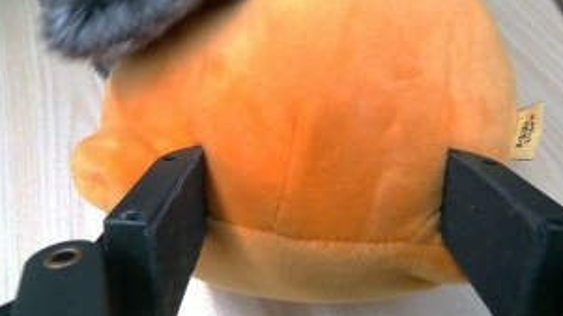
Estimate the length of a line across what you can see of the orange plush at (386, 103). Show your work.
Physical span ≈ 8.7 cm
Edge pixels: (208, 228), (495, 28)
Span in pixels = √((495 − 208)² + (228 − 28)²) = 350 px
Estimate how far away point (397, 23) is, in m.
0.093
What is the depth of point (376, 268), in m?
0.093
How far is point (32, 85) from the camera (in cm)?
21.8
